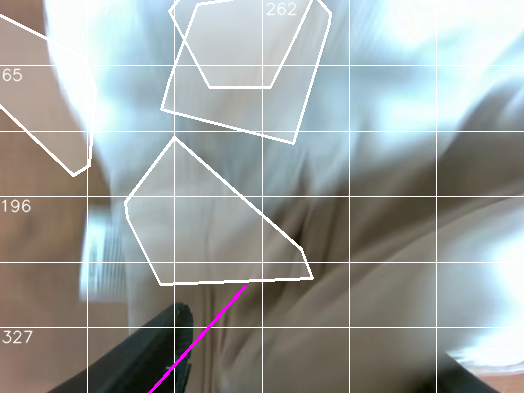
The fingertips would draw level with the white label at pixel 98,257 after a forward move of 81mm.
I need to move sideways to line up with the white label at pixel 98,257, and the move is 96mm left.
